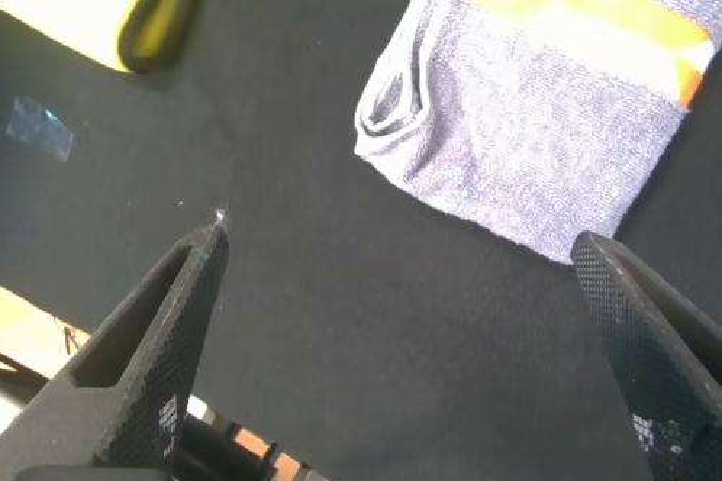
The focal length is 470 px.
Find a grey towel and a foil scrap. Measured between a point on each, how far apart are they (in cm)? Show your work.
Grey towel: at (529, 131), depth ≈ 25.7 cm
Foil scrap: at (39, 123), depth ≈ 37.3 cm
Difference across the image ≈ 35.3 cm
Depth difference = 37.3 - 25.7 = 11.6 cm
Distance = √(difference across the image² + depth difference²) = √(35.3² + 11.6²) = 37.2 cm
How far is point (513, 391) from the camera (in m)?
0.330
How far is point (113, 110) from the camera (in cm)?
35.7
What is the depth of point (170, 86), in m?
0.343
